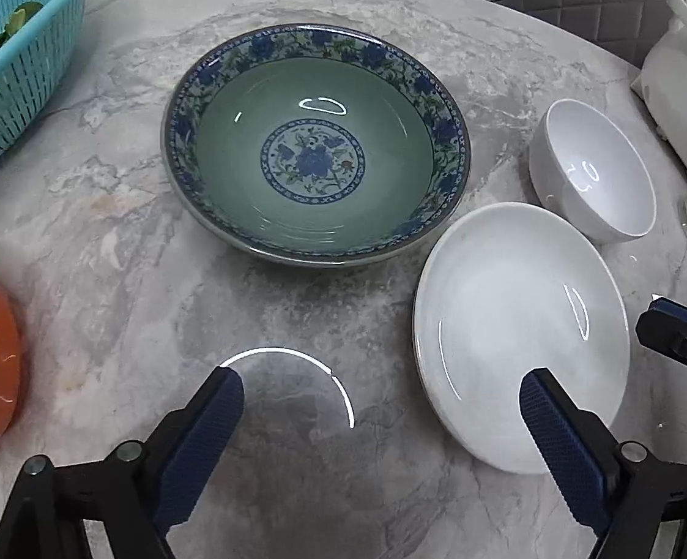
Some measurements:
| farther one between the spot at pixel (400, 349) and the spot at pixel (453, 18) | The spot at pixel (453, 18). |
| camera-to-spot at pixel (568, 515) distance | 16.4 cm. |
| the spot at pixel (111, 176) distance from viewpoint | 17.4 cm. |
